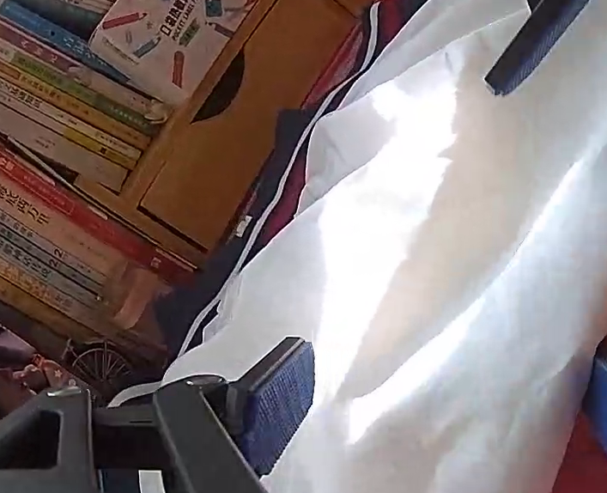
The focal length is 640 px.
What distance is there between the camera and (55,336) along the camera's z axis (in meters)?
0.50

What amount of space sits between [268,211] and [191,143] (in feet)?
0.48

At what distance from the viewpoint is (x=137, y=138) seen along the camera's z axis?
549 millimetres

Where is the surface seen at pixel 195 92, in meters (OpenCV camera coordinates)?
(-0.089, -0.119, 0.496)

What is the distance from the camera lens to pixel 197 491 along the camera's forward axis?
0.246 ft

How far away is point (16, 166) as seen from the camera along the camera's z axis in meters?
0.45

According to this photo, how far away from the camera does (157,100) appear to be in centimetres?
53.9

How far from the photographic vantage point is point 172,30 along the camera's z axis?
0.48m

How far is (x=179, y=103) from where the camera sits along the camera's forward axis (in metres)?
0.51

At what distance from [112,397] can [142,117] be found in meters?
0.24

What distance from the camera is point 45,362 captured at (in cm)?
45.4

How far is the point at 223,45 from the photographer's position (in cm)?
49.9

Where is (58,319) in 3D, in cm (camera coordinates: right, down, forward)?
(-20.6, 6.2, 50.5)

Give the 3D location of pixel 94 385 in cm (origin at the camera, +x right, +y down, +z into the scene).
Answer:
(-15.9, 10.3, 45.7)
